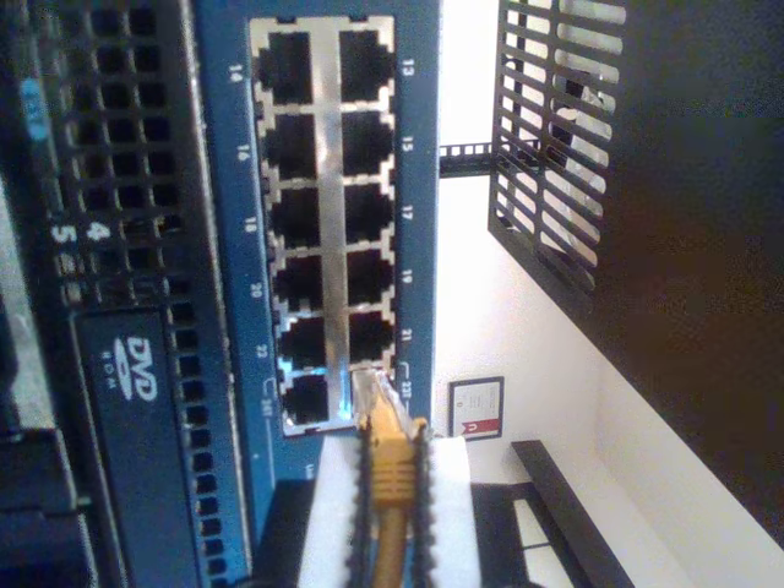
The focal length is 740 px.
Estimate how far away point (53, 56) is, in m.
0.12
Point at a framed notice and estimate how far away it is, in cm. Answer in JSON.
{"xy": [475, 407], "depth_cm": 395.5}
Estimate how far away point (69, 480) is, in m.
0.14
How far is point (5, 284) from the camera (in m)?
0.13
